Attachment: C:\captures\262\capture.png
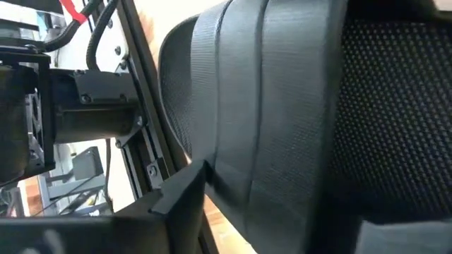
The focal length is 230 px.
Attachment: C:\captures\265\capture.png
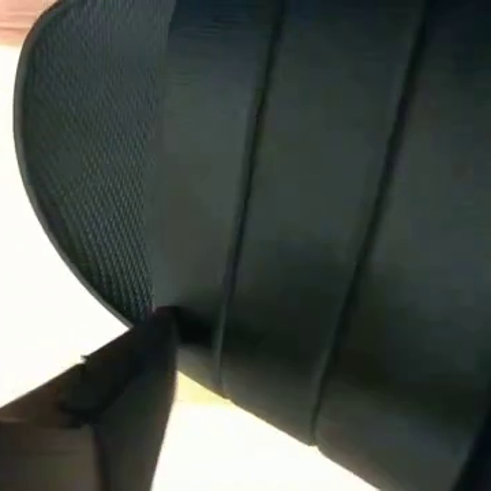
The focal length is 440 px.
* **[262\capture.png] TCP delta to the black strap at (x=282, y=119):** Right: 0.7 centimeters; up: 3.4 centimeters; back: 2.9 centimeters.
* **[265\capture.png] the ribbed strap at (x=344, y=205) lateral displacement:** Right: 0.9 centimeters.
